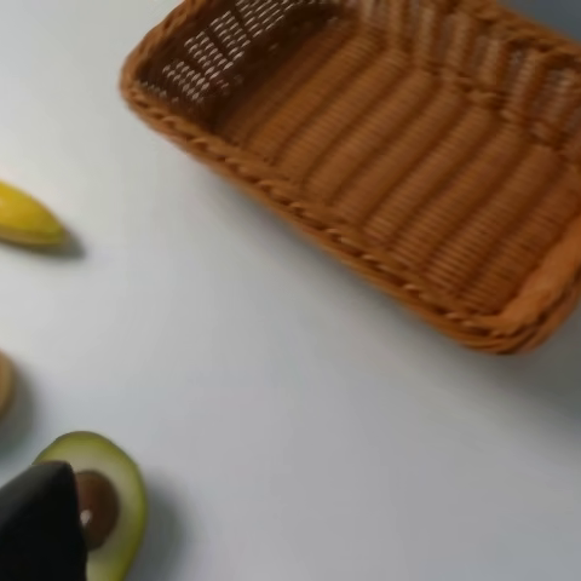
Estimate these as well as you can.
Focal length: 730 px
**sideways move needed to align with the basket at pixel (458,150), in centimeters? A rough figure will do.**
It comes to 7 cm right.

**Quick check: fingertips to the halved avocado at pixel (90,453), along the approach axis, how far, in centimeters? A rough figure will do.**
It's 22 cm.

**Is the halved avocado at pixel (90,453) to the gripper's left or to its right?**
Left, no doubt.

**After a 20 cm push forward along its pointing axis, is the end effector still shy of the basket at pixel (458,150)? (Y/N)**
Y

